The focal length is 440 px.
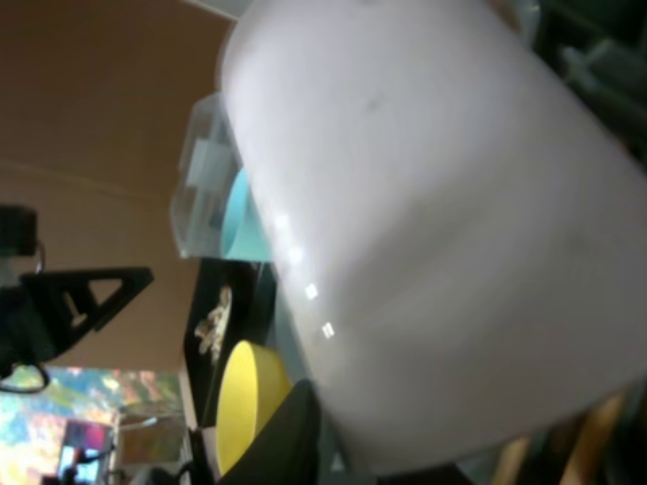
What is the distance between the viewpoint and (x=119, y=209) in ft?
3.15

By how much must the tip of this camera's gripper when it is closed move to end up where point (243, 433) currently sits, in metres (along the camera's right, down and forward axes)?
(-0.082, 0.153, 0.338)

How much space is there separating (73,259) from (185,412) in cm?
40.7

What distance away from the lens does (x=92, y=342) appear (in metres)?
1.01

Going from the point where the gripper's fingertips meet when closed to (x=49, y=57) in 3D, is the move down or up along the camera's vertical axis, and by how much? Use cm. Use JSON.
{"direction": "up", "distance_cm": 38.8}

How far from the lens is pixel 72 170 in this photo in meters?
0.91

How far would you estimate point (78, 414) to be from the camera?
9.329ft

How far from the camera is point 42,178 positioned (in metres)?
0.90

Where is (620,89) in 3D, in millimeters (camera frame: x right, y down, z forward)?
(67, -35, 95)

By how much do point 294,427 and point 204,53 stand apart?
1014 millimetres

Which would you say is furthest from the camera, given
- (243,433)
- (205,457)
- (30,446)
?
(30,446)

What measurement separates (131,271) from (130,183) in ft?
2.17

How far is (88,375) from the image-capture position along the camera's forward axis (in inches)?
112.52

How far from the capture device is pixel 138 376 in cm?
295.8

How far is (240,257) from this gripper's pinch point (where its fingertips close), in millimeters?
269

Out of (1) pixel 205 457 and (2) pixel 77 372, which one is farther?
(2) pixel 77 372

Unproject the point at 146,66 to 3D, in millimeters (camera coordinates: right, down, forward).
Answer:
(-364, -363, 913)

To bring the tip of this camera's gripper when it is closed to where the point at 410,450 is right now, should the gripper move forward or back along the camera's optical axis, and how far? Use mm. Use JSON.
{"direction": "back", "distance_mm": 27}

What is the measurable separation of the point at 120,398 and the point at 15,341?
295.3 cm

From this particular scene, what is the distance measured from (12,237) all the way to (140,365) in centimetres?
77.2

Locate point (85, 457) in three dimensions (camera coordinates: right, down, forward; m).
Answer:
(-1.358, 1.231, 2.552)

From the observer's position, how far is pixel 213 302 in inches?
30.37

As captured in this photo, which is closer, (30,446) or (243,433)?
(243,433)

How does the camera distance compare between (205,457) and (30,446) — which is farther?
(30,446)

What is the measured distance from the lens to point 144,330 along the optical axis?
1.04m

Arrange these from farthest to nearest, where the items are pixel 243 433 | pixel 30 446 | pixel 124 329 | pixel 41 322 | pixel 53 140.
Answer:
pixel 30 446
pixel 124 329
pixel 53 140
pixel 243 433
pixel 41 322
